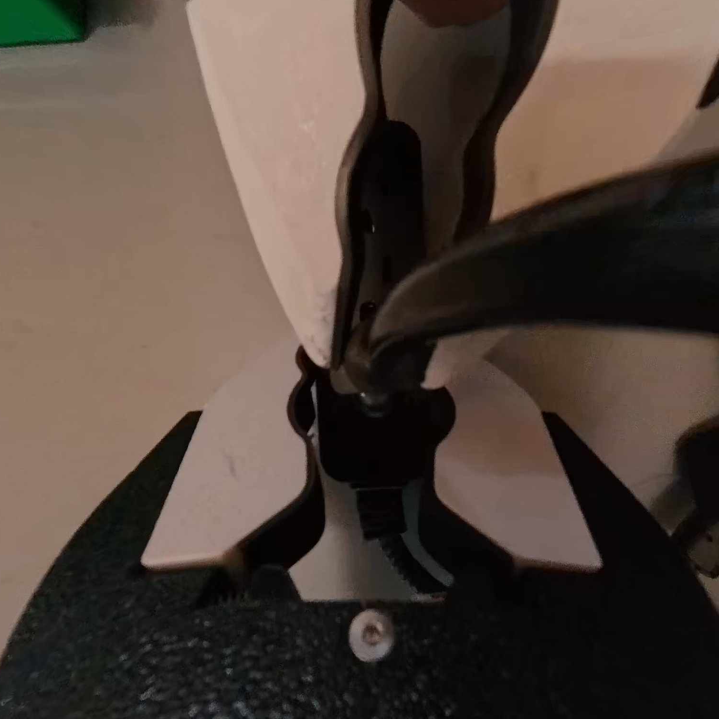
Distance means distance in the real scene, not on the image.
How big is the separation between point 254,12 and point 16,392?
18.7 centimetres

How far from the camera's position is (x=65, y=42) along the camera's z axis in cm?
16.8

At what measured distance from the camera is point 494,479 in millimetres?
73

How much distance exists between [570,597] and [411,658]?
0.087 ft

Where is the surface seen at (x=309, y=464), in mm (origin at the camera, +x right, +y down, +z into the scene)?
(-10, 21, 78)

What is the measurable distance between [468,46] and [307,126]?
13.7 centimetres

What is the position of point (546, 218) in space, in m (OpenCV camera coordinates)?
(0.016, -0.012, 0.032)

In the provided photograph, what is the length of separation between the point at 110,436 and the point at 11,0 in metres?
0.16

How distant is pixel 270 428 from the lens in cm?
8.7

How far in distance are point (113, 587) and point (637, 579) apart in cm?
7.9

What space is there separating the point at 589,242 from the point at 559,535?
54mm

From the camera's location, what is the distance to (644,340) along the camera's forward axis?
139 mm

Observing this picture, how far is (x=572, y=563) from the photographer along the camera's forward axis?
5.9cm

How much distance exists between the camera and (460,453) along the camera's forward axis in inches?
3.11

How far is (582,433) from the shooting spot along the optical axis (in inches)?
5.58

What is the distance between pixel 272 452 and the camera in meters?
0.08

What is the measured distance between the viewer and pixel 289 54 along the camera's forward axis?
2.01 inches

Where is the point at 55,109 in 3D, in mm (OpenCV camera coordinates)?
(-125, -103, 168)

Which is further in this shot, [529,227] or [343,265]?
[343,265]
